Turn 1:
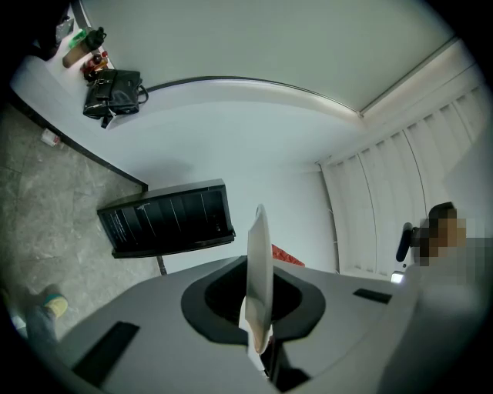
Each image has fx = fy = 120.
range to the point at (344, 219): 1.64 m
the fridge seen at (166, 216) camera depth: 0.88 m
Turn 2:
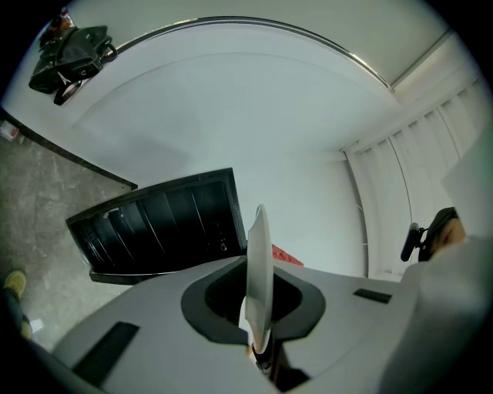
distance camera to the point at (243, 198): 1.13 m
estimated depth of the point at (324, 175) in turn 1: 1.80 m
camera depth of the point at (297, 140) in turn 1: 1.05 m
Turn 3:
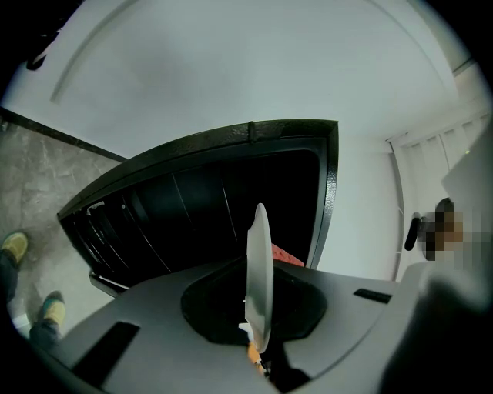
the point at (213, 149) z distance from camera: 0.12 m
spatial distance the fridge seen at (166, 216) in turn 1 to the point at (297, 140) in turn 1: 1.43 m
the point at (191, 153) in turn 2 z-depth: 0.79 m
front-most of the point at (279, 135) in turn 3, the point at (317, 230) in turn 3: the point at (279, 135) in turn 3
